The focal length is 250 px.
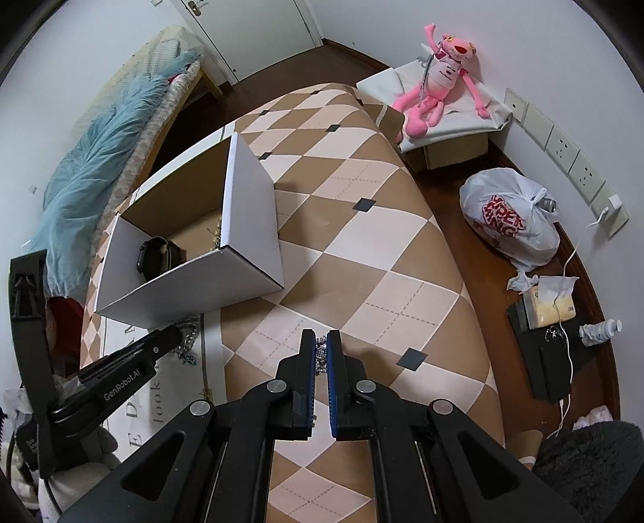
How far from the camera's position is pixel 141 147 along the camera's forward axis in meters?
0.623

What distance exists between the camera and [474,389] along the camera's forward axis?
11.6 centimetres

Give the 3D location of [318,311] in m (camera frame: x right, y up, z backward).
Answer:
(-0.001, -0.026, -0.169)

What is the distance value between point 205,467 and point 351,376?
0.061m

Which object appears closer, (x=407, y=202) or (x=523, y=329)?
(x=407, y=202)

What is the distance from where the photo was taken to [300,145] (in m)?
0.247

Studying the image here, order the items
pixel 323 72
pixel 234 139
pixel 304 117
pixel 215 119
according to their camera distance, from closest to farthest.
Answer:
pixel 234 139
pixel 304 117
pixel 323 72
pixel 215 119

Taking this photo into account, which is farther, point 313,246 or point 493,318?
point 493,318

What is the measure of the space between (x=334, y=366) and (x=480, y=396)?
101 mm

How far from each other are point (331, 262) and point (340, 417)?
0.403 feet

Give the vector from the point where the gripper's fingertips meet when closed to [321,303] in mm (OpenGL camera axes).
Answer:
(0, 16, -41)

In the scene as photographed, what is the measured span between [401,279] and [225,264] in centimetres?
11.1

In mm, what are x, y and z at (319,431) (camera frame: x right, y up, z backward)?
(-1, -101, -137)

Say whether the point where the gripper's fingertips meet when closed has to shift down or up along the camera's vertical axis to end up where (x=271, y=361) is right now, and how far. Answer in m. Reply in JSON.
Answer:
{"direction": "down", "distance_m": 0.025}

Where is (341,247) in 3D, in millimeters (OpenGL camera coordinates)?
(16, 19, -182)

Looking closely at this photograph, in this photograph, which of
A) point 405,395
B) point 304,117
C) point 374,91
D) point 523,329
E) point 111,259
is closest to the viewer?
point 405,395

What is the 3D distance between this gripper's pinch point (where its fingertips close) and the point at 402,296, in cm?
6.1

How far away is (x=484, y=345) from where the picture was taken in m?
0.128

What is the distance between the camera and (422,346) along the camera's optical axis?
0.138 meters

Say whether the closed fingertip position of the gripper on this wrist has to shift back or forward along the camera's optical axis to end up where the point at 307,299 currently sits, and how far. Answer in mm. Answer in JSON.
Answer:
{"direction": "forward", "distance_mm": 46}

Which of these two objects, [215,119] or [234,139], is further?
[215,119]

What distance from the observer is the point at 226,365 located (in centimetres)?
17.6

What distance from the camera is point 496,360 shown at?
1.478 ft

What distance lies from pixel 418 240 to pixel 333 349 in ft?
0.340

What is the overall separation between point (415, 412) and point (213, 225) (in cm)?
24.2

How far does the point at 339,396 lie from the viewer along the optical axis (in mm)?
76

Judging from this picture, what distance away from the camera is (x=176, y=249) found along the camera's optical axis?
0.770 ft
